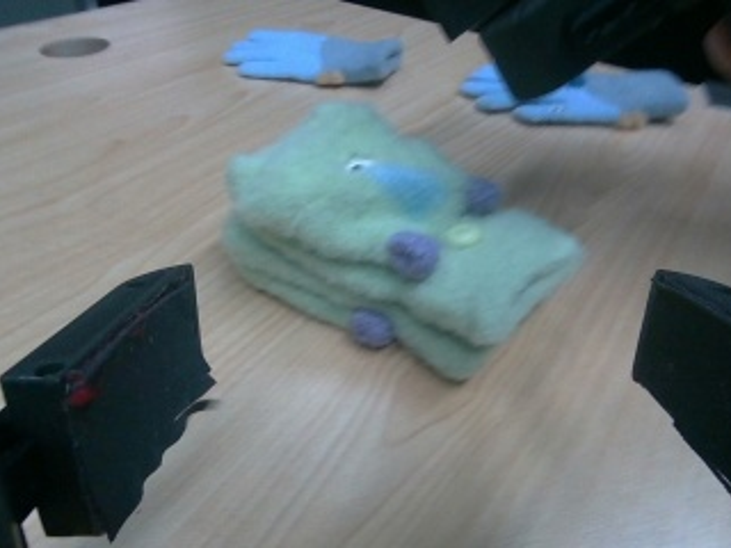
Comparing how far the spot at [567, 329] and the spot at [165, 403] are from the camera, the nearer is the spot at [165, 403].
Judging by eye, the spot at [464, 250] is 16.2 centimetres from the camera.
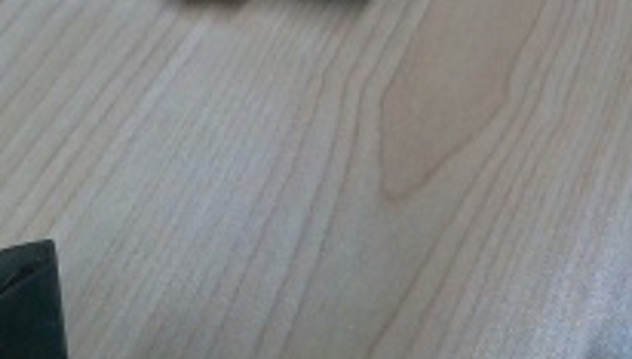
Comparing how far the spot at [13, 4] and the spot at [16, 204] are from the camera, the nearer is the spot at [16, 204].
Judging by eye, the spot at [449, 136] is 12.9 centimetres from the camera.
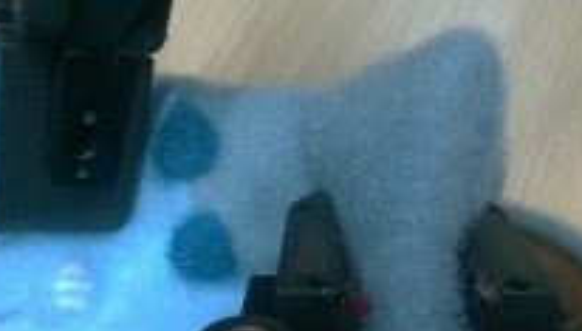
Comparing how far the spot at [179, 97] and the spot at [125, 97] are from the camera, the nearer is the spot at [125, 97].
Judging by eye, the spot at [411, 173] is 8.5 centimetres from the camera.
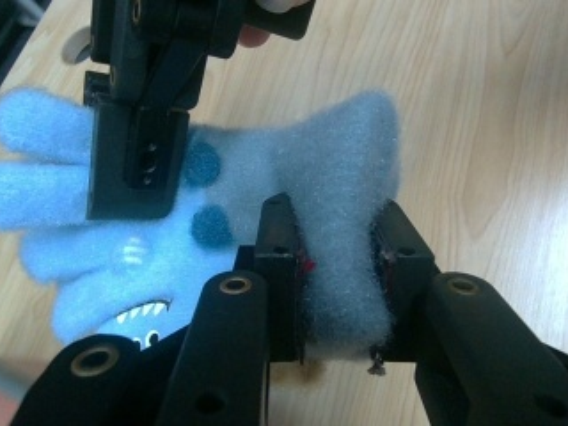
Comparing how far the spot at [135, 134] and the spot at [410, 173] are from the camera, the nearer is the spot at [135, 134].
Judging by eye, the spot at [409, 171] is 23.9 centimetres from the camera.
